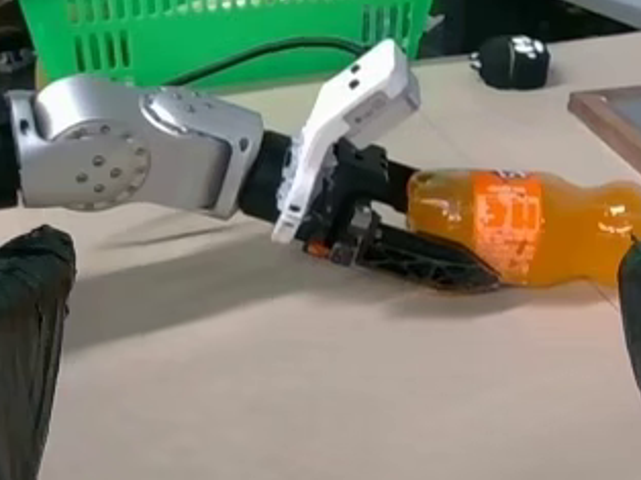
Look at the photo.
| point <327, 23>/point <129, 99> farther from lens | Point <327, 23> |
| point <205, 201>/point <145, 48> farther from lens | Point <145, 48> |
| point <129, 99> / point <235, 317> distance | 121 mm |
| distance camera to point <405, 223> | 425 mm |
